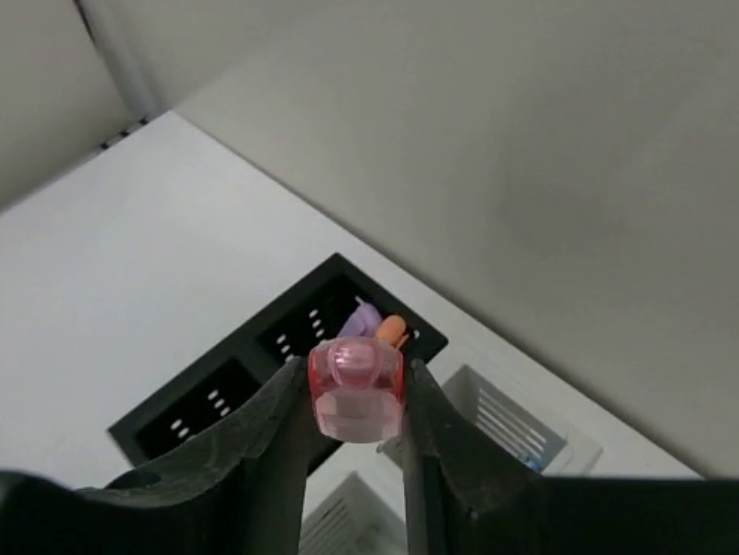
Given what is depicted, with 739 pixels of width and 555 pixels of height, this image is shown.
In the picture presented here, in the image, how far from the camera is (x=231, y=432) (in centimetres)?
9.6

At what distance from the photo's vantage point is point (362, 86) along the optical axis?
42.8 cm

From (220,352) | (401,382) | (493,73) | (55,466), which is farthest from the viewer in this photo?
(55,466)

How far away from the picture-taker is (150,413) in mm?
357

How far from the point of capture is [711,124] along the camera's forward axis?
25.2 cm

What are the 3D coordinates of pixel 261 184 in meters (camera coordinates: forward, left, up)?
(0.659, 0.119, 0.102)

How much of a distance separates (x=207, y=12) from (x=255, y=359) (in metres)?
0.33

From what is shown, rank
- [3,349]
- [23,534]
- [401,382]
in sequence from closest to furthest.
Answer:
[23,534]
[401,382]
[3,349]

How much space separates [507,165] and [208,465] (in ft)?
1.05

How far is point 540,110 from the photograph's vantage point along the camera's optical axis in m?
0.32

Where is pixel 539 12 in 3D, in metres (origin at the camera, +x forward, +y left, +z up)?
(0.280, -0.080, 0.125)

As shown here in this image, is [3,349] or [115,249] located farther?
[115,249]

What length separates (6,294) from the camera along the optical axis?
1.974ft

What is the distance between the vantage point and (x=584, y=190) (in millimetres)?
333

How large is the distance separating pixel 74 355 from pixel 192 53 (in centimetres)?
31.8

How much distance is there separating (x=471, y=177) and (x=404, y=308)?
3.96 inches

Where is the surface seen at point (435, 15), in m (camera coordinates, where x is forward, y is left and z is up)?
(0.330, -0.036, 0.145)

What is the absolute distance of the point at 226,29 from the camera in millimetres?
520

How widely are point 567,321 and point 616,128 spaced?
0.576 ft

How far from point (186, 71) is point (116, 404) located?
36.2cm

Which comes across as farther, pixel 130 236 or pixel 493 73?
pixel 130 236

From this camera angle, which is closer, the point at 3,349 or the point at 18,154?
the point at 3,349

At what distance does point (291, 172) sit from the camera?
0.62 meters
